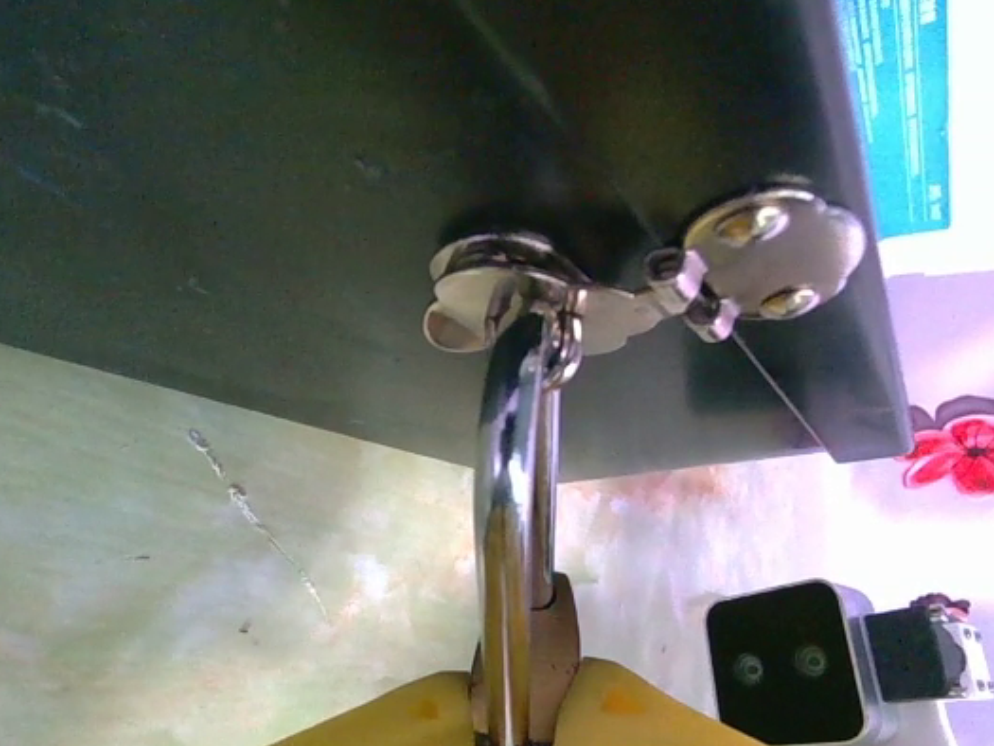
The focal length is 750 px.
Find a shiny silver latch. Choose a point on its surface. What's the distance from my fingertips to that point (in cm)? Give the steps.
Where the fingertips would meet: at (514, 665), depth ≈ 9.5 cm
Shiny silver latch: at (767, 254), depth ≈ 6.6 cm
Ahead = object depth - fingertip depth = 6.6 - 9.5 = -2.9 cm
Right of the fingertips ≈ 2.2 cm
Down from the fingertips ≈ -4.6 cm
Straight-line distance = sqrt(ahead^2 + right^2 + down^2) = sqrt((-2.9)^2 + 2.2^2 + (-4.6)^2) = 5.9 cm
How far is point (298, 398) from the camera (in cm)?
11.4
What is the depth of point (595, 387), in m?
0.111
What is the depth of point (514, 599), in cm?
7.1
